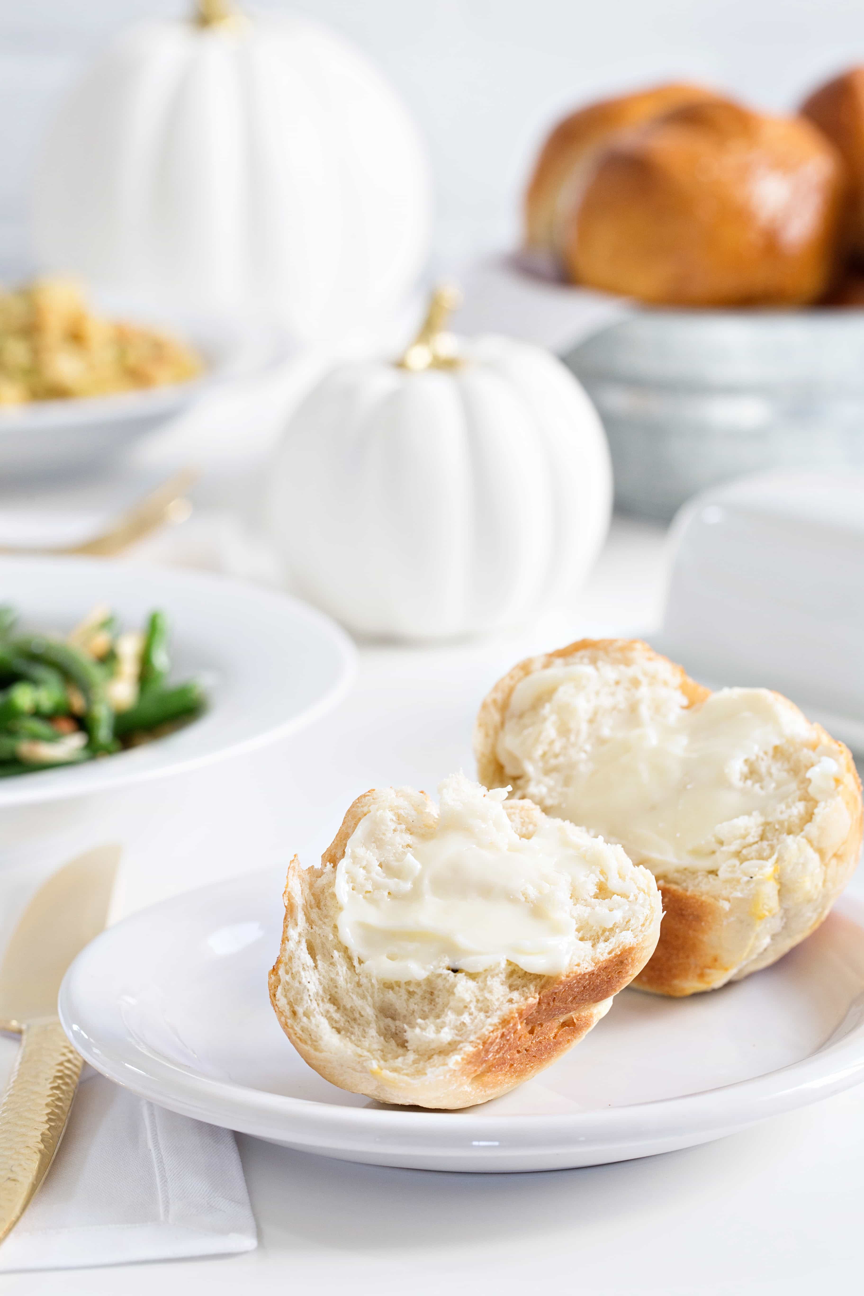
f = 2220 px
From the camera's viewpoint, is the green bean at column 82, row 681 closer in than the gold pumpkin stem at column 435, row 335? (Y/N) Y.
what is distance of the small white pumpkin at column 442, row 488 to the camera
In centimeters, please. It's 61.7 centimeters away.
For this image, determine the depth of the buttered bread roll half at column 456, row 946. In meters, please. Its depth is about 0.388 meters.
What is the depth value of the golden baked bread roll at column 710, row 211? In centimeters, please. The camera is 66.7 centimeters from the golden baked bread roll at column 710, row 211.
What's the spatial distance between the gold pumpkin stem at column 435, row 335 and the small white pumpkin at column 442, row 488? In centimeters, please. It's about 5.6 centimeters.
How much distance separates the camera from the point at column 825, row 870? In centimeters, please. Close to 41.5 centimeters.
